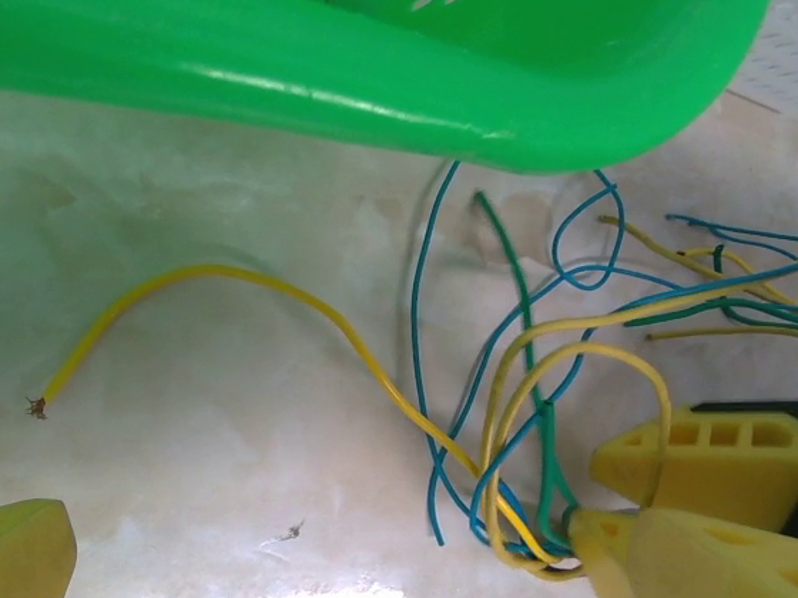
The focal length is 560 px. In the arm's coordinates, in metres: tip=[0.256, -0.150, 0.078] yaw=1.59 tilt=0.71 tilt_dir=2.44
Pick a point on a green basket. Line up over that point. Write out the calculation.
Green basket: at (329, 54)
Going straight down, the gripper lands at: (231, 465)
Error right in the picture ≈ -0.022 m (measured in the arm's xy plane; from this camera angle, the point appears right of the landing spot)
Error up in the picture ≈ 0.061 m
Picture right, in the arm's axes = (cos(yaw), sin(yaw)) = (cos(1.59), sin(1.59)) = (-0.019, 1.000)
Picture up, in the arm's axes = (-sin(yaw), cos(yaw)) = (-1.000, -0.019)
Move = error right · picture right + error up · picture up = -0.022 · (-0.019, 1.000) + 0.061 · (-1.000, -0.019) = (-0.061, -0.023) m
Goal = tip + move = (0.256, -0.150) + (-0.061, -0.023) = (0.195, -0.173) m
Distance to move = √((-0.061)² + (-0.023)²) = 0.065 m
Lined up before the move (within 0.02 m)? 0.065 ≥ 0.02, so no
